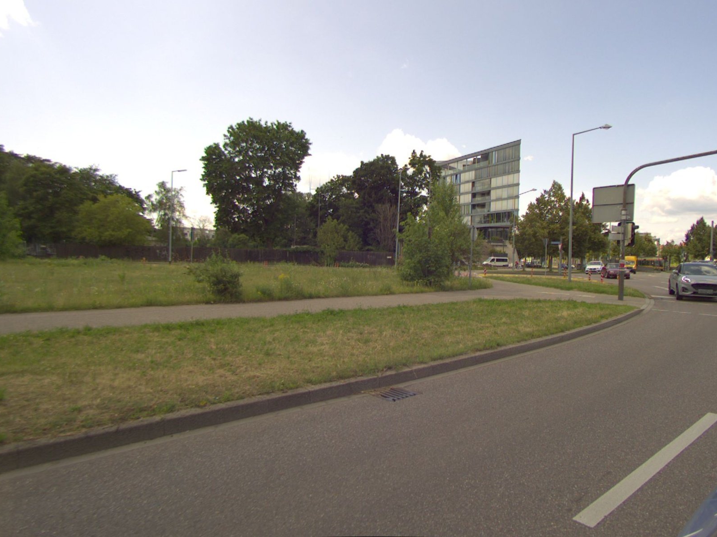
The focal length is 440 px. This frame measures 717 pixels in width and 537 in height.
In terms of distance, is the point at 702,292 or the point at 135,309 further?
the point at 702,292

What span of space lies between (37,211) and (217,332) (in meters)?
62.3

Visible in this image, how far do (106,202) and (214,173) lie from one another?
1376 cm

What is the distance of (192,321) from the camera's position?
28.7ft

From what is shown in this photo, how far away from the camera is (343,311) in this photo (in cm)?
1086

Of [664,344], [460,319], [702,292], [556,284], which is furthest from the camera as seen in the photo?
[556,284]

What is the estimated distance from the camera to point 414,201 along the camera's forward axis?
5768cm

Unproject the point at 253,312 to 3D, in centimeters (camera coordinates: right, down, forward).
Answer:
(-251, 101, 1085)

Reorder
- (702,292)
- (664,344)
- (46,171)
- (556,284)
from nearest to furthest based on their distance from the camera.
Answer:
(664,344)
(702,292)
(556,284)
(46,171)

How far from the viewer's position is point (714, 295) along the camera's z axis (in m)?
17.5

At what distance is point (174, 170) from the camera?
4060cm

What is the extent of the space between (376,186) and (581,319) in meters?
51.3

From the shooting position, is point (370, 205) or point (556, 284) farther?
point (370, 205)

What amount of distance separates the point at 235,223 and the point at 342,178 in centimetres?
2026

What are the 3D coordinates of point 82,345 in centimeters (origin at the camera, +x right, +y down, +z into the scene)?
(-415, 112, 690)

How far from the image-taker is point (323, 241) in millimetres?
59864

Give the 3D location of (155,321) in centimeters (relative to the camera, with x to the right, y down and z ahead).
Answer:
(-409, 102, 919)

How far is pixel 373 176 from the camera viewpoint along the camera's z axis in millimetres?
60050

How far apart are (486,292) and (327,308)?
9.17m

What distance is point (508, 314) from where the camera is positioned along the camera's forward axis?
11.3m

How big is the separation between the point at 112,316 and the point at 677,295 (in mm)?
22018

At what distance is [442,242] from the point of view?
1968cm

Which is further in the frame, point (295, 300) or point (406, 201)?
point (406, 201)
